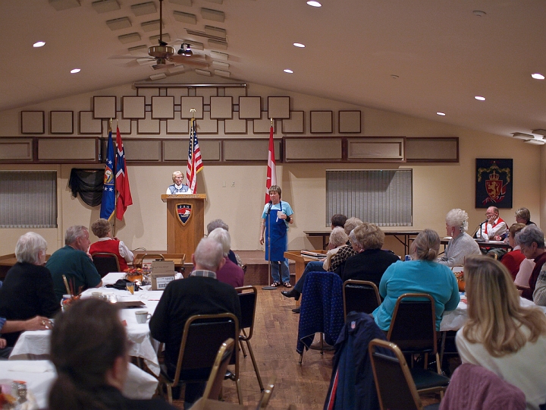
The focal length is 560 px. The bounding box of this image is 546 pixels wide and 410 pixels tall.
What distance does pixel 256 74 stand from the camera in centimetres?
1030

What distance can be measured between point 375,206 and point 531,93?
4375 millimetres

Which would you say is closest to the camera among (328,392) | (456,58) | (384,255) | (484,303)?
(484,303)

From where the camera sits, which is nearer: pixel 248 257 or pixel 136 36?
pixel 136 36

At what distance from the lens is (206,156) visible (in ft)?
36.2

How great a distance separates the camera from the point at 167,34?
8.88 m

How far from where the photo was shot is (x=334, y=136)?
36.6 feet

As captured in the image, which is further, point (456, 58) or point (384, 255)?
point (456, 58)

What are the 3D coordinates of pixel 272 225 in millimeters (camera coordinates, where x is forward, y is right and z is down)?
(9266, -6, 342)

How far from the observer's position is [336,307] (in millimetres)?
4660

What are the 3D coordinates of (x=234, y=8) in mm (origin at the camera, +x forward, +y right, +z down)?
(6848, -465, -2379)

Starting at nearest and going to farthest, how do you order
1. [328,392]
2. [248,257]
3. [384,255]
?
[328,392], [384,255], [248,257]

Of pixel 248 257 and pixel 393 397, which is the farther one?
pixel 248 257

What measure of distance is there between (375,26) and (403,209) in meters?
5.80

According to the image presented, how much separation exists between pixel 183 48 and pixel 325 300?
214 inches

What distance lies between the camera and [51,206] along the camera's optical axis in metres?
11.1

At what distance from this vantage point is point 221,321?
3.22 m

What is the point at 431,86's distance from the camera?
8.29 m

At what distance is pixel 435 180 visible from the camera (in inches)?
444

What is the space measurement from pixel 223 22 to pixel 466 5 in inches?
145

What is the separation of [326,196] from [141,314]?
26.3ft

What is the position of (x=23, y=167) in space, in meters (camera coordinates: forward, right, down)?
(10.99, -4.85, -0.73)

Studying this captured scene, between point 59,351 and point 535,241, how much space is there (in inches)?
145
